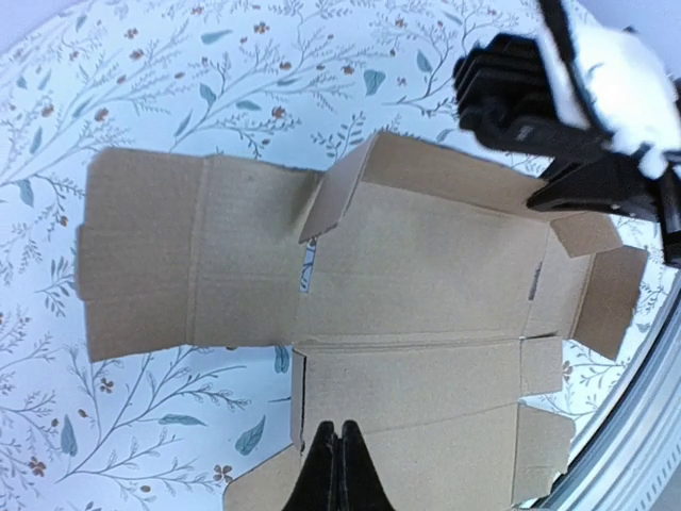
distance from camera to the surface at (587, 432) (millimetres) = 235
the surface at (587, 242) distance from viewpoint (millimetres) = 221
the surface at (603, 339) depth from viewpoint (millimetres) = 223
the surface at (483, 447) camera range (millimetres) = 206
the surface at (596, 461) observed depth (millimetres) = 229
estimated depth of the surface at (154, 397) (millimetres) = 215
